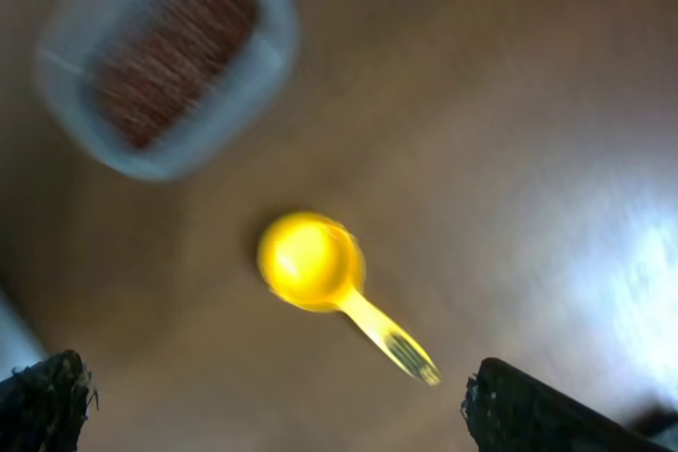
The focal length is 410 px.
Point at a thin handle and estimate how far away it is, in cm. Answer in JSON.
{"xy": [382, 330], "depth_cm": 30.5}
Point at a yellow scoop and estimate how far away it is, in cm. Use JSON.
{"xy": [309, 255], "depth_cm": 31.1}
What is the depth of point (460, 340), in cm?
29.5
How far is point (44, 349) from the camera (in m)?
0.372
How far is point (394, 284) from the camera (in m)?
0.303
